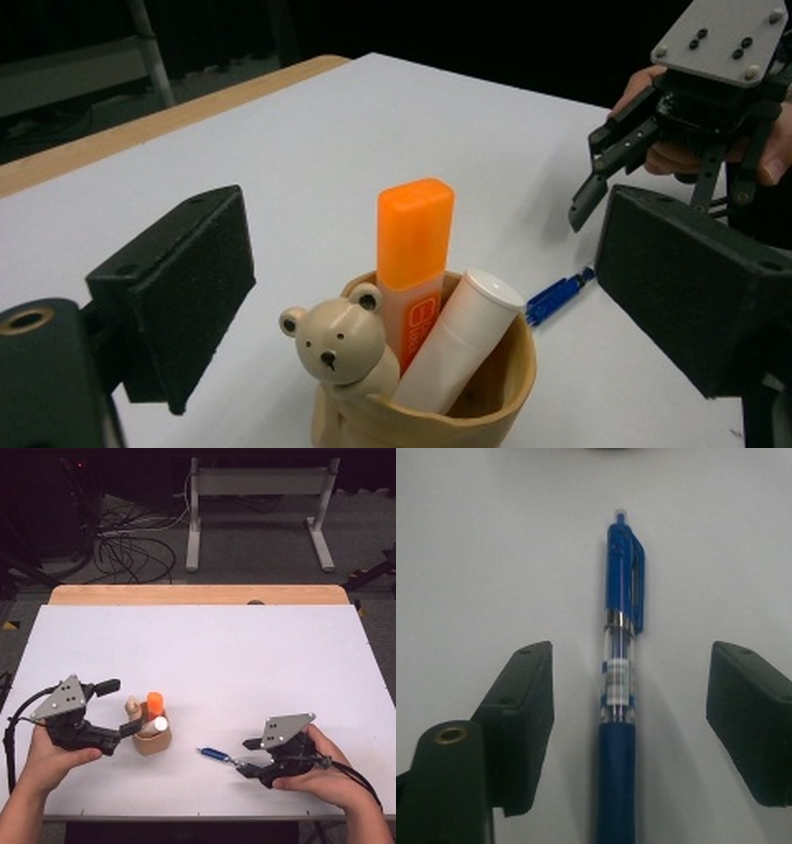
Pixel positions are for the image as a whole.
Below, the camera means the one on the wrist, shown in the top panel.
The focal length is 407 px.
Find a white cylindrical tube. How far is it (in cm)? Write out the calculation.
Position in the image: (459, 340)
Endpoints: (431, 331), (481, 361)
Size in the image = √((481 - 431)² + (361 - 331)²) = 58 px
True size ≈ 2.1 cm
Distance = focal length × true size / size in the image = 407 × 2.1 / 58 = 14.7 cm
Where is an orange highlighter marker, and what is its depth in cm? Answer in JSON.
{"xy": [416, 253], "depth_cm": 14.1}
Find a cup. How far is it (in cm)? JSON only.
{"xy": [486, 392], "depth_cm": 17.6}
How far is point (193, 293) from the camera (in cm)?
7.3
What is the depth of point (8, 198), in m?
0.32
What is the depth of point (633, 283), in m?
0.09
